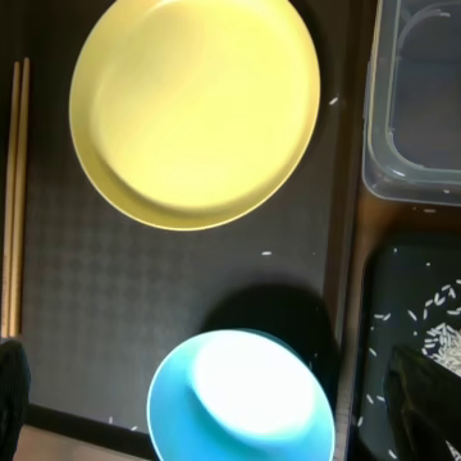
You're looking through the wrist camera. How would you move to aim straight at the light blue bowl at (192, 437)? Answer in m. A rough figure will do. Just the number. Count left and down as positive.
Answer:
[0.01, 0.18]
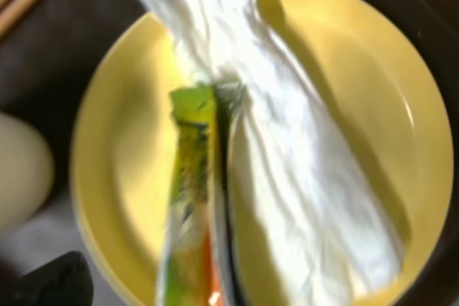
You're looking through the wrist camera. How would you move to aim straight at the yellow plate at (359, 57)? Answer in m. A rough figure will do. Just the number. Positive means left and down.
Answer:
[-0.04, -0.01]
